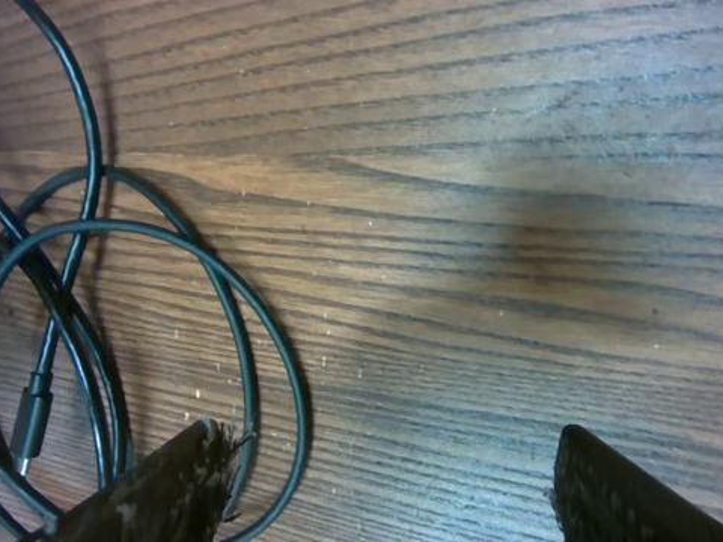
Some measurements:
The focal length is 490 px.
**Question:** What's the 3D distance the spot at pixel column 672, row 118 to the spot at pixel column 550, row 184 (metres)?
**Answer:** That's roughly 0.033 metres.

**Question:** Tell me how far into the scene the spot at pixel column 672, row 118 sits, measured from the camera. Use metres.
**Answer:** 0.115 metres.

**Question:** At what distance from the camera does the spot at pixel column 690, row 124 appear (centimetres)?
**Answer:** Roughly 11.4 centimetres.

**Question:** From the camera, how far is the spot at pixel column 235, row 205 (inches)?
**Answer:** It's 6.5 inches away.

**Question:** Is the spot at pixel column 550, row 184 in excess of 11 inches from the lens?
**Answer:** no

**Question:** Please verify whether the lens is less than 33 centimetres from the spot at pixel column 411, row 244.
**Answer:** yes

